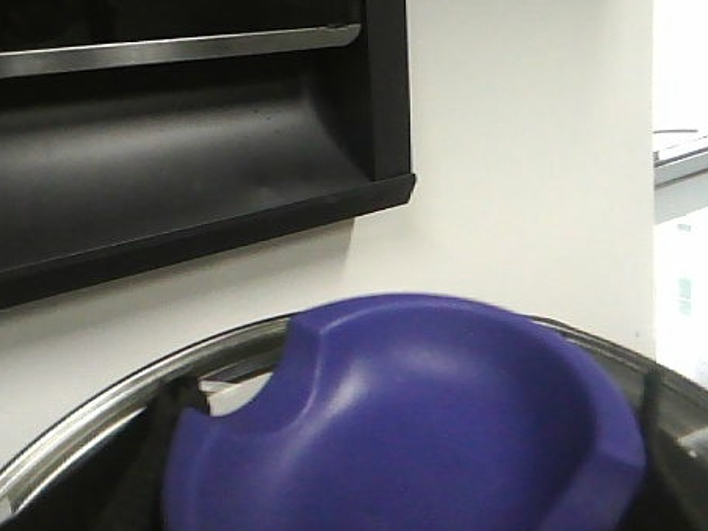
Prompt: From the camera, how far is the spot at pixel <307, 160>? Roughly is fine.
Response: 53 centimeters

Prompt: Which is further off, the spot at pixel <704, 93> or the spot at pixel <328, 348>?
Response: The spot at pixel <704, 93>

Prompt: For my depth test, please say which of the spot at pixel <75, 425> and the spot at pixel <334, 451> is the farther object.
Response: The spot at pixel <75, 425>

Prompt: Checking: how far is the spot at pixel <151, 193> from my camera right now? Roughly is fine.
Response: 48 centimeters

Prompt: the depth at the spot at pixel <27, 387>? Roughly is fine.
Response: 50 centimeters

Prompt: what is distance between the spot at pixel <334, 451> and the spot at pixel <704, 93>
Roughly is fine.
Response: 165 centimeters

